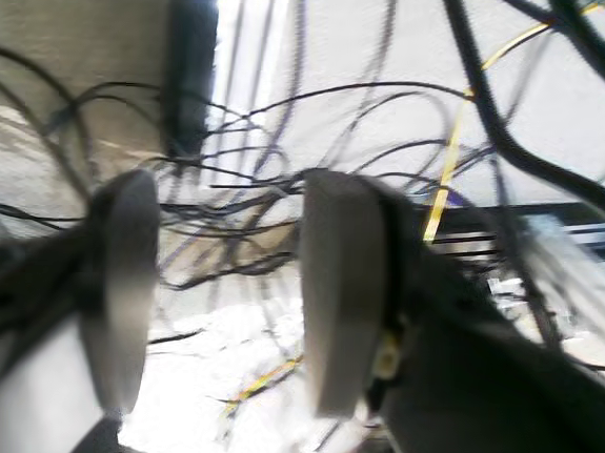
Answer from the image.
more distant: the surface at (114, 103) or the surface at (224, 146): the surface at (224, 146)
more distant: the surface at (163, 172) or the surface at (502, 103): the surface at (502, 103)
more distant: the surface at (411, 38) or the surface at (271, 350): the surface at (271, 350)
lens-to-surface at (54, 218) distance: 67.8 centimetres
distance between the surface at (163, 172) and the surface at (271, 350): 40.4 centimetres
d(the surface at (114, 103), the surface at (502, 103)): 56.3 centimetres
distance from the surface at (54, 218) to the surface at (224, 146): 23.0 centimetres
